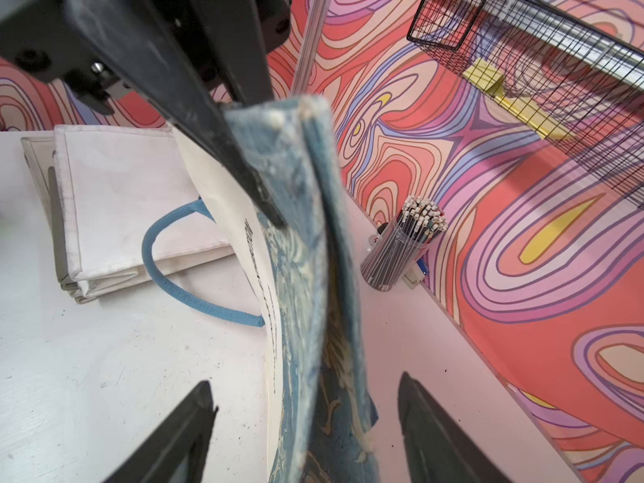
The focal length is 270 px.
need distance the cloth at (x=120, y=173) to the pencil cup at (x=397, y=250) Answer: approx 52.2 centimetres
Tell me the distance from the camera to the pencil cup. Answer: Somewhere near 50.8 centimetres.
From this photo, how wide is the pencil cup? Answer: It's about 7.6 centimetres across.
